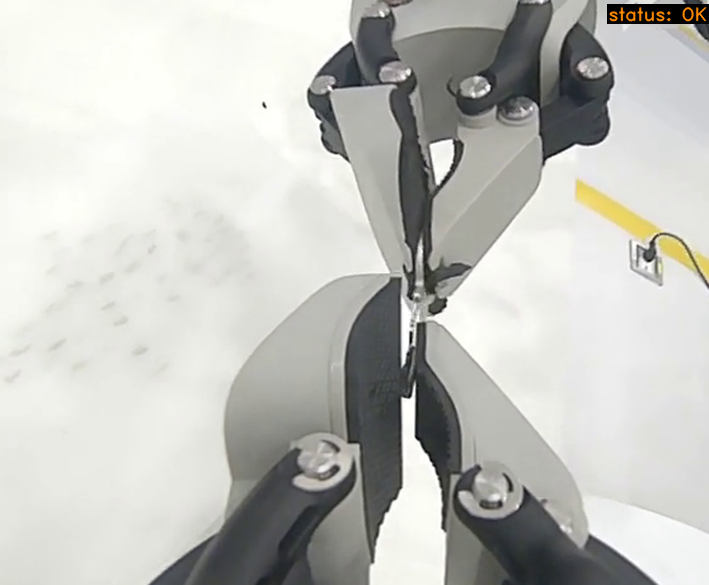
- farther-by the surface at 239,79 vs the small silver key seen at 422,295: 29 centimetres
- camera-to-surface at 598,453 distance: 128 centimetres
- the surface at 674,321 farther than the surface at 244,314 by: 130 centimetres
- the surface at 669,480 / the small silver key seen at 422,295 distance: 145 centimetres
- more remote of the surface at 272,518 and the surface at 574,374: the surface at 574,374
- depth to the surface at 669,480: 133 centimetres
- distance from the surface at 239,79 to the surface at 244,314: 18 centimetres
